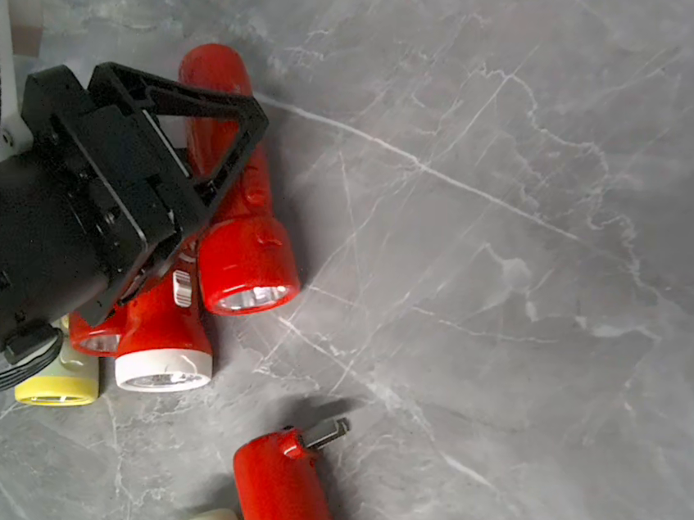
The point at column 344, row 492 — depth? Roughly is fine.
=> 24 centimetres
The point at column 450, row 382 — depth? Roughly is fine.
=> 23 centimetres
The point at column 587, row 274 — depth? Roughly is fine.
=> 22 centimetres
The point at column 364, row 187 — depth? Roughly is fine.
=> 27 centimetres
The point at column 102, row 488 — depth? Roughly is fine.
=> 32 centimetres
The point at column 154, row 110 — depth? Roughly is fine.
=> 22 centimetres
